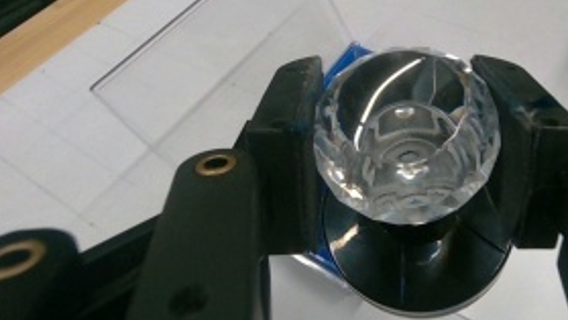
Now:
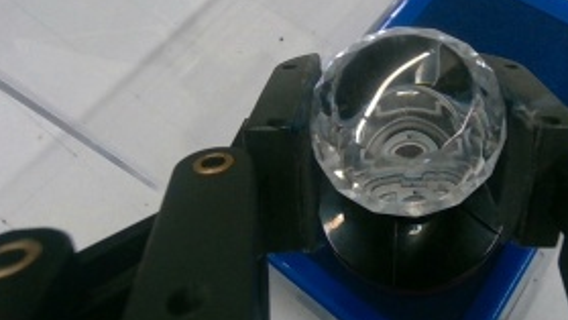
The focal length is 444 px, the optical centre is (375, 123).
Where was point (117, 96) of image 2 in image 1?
[157, 148]
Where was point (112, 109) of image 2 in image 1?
[155, 155]
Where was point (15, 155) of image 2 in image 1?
[96, 187]
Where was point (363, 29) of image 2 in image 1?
hidden
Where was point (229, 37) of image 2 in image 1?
[224, 109]
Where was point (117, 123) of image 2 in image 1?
[157, 163]
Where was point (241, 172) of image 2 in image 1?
on the gripper
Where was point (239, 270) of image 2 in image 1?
on the gripper
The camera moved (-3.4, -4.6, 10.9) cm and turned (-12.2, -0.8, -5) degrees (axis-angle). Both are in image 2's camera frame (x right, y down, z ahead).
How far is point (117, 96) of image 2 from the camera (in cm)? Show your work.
Match in image 1: (157, 148)
Lens distortion: small
Without the rotation = (157, 148) rotated by (12.2, 0.8, 5) degrees = (164, 34)
Parallax in y = 34 − 96 = -62 px
Pixels from centre = 34 − 123 = -89 px
Depth = (focal length × move down − pixels from centre × move ahead) ÷ parallax = (444 × (-4.6) − (-89) × 10.9) ÷ (-62) = (-2042.4 − (-970.1)) ÷ (-62) = -1072.3 ÷ (-62) = 17.3 cm
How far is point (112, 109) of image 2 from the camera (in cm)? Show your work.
Match in image 1: (155, 155)
Lens distortion: small
Without the rotation = (155, 155) rotated by (12.2, 0.8, 5) degrees = (162, 41)
Parallax in y = 41 − 109 = -68 px
Pixels from centre = 41 − 123 = -82 px
Depth = (focal length × move down − pixels from centre × move ahead) ÷ parallax = (444 × (-4.6) − (-82) × 10.9) ÷ (-68) = (-2042.4 − (-893.8)) ÷ (-68) = -1148.6 ÷ (-68) = 16.9 cm
